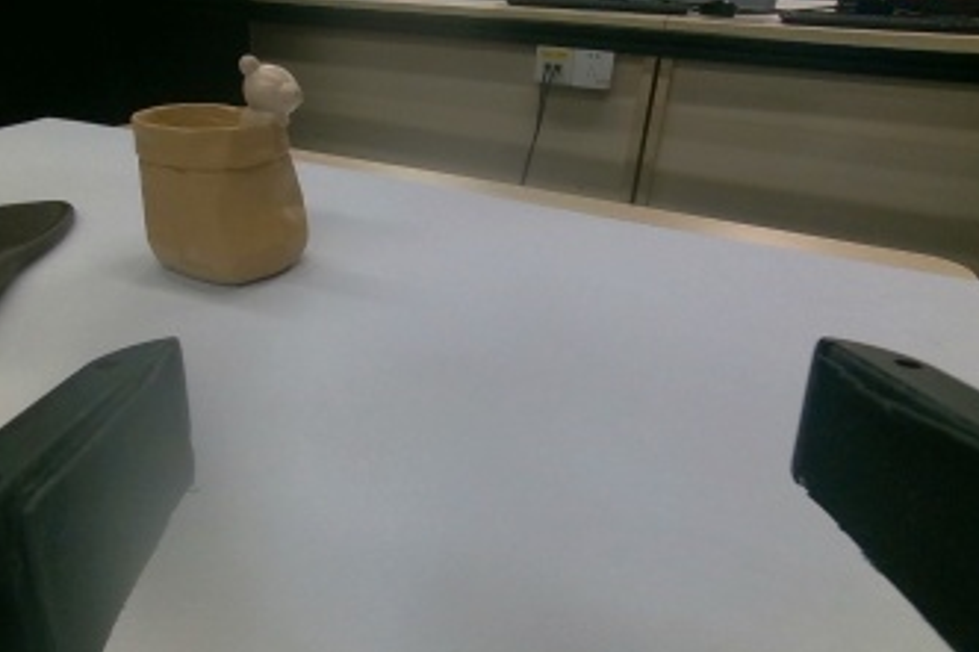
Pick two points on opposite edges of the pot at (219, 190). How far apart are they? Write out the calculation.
Physical size ≈ 7.4 cm
Edges: (142, 185), (294, 163)
Size in pixels = sqrt((294 - 142)^2 + (185 - 163)^2) = 154 px
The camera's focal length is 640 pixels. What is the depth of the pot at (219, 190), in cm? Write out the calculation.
Depth = focal length * physical size / size in pixels = 640 * 7.4 / 154 = 30.8 cm
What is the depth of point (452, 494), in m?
0.201
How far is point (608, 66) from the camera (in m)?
1.380
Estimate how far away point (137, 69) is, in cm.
111.4
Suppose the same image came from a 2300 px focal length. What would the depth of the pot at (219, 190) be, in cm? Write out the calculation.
Depth = focal length * physical size / size in pixels = 2300 * 7.4 / 154 = 110.5 cm
